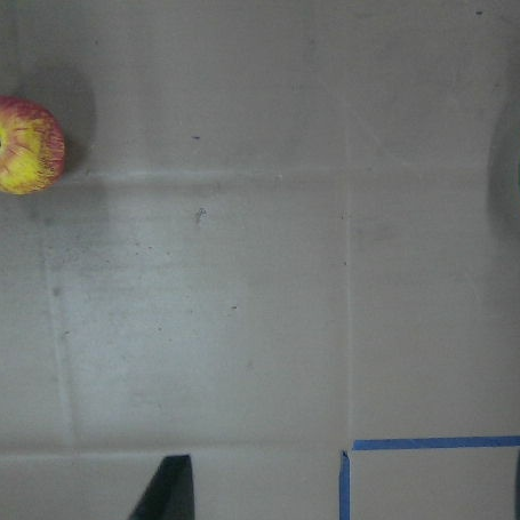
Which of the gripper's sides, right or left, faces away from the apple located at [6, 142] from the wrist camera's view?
right
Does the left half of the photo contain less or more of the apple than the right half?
more
